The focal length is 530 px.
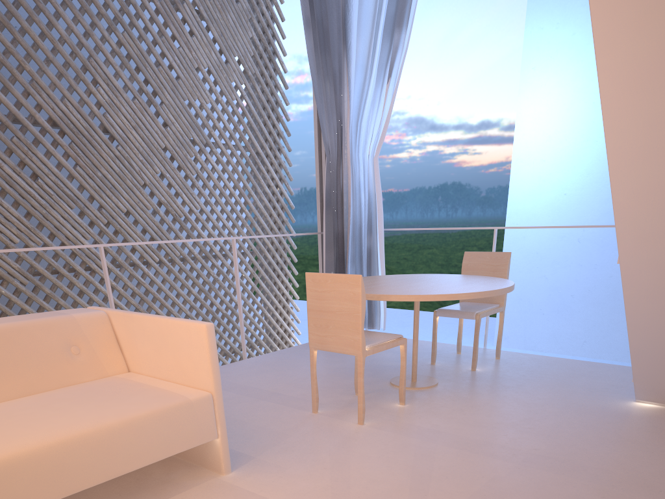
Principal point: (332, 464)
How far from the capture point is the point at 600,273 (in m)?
7.36

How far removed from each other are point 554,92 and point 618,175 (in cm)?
787

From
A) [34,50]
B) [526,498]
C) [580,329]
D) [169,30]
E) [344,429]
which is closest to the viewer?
[526,498]

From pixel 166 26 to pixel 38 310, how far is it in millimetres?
2074

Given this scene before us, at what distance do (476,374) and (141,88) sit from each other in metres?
3.02

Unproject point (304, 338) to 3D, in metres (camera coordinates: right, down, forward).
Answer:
(-0.51, -2.29, 9.70)

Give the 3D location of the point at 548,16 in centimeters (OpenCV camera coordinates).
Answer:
(273, -566, 676)

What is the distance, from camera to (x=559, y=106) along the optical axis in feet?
23.0

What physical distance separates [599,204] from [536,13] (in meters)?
2.52

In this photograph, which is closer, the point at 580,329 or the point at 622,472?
the point at 622,472

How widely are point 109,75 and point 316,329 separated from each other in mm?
2852

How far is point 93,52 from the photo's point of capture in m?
3.08

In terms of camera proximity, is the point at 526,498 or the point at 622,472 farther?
the point at 622,472

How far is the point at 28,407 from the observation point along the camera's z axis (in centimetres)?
106

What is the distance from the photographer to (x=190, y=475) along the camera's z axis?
4.13 ft

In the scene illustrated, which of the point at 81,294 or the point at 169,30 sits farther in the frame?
the point at 169,30

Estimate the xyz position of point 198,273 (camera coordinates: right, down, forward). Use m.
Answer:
(-1.02, -1.45, 4.07)

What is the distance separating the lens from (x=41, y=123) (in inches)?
115

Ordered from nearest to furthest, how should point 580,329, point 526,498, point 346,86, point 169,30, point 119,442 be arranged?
point 119,442 < point 526,498 < point 346,86 < point 169,30 < point 580,329

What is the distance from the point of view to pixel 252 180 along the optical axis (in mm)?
4316

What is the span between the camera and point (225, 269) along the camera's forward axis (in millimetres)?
5612

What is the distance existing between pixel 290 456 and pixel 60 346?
59 centimetres

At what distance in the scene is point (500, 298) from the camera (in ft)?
6.86
